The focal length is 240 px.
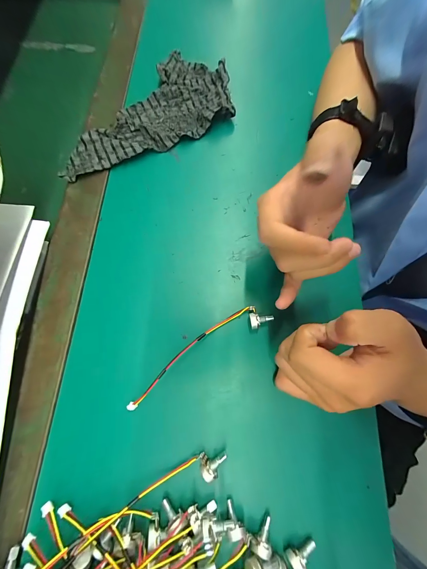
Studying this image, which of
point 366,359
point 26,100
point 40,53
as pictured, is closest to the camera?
point 366,359

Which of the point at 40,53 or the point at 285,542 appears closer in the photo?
the point at 285,542

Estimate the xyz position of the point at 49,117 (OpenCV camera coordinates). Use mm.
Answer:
(-380, -386, 567)

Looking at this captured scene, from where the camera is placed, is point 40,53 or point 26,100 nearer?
point 40,53

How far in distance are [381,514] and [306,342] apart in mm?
167

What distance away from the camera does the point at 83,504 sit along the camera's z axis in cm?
20.4

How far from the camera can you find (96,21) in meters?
0.516

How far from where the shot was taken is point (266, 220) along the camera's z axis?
7.23 inches

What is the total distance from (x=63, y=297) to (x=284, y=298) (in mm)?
227

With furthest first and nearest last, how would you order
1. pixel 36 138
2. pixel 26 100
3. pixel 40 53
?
pixel 36 138 > pixel 26 100 > pixel 40 53

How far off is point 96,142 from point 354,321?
14.13 inches

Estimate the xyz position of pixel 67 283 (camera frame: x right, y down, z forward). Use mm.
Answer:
(-159, -1, 268)

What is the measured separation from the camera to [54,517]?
0.639 ft

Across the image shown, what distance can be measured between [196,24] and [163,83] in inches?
20.01

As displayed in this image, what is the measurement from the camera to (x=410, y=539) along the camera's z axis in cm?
83.8

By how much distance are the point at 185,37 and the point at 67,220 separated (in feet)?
2.093

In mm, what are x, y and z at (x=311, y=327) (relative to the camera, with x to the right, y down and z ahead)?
(75, 33, 188)

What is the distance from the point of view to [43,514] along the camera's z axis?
0.636 ft

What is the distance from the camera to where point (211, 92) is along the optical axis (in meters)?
0.335

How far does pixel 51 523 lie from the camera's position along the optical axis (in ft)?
0.629

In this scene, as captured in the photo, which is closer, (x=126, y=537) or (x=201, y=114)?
(x=126, y=537)

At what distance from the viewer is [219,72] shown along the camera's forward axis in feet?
1.093

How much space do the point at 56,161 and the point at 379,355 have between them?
2.796ft
